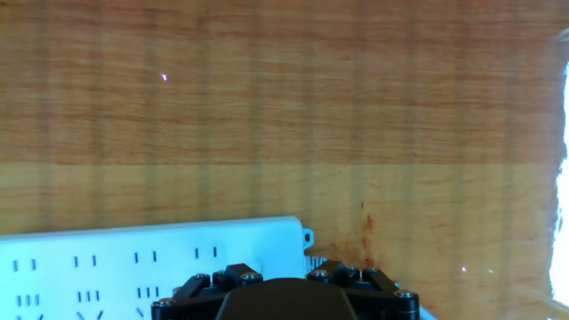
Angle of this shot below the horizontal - 88°
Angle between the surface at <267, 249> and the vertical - 85°
